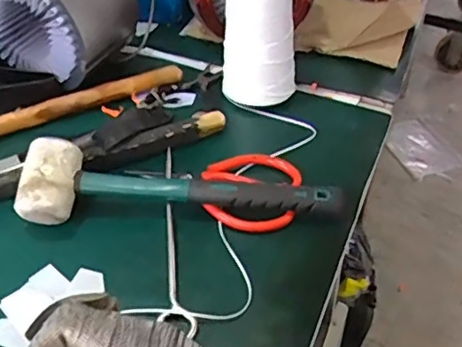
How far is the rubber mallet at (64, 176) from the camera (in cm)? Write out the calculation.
Edge pixels: (25, 158), (338, 213)
Real size ~ 29.2 cm
Apparent size = sqrt((338 - 25)**2 + (213 - 158)**2) = 318 px
Focal length ~ 570 px
Depth = focal length * real size / apparent size = 570 * 29.2 / 318 = 52.3 cm
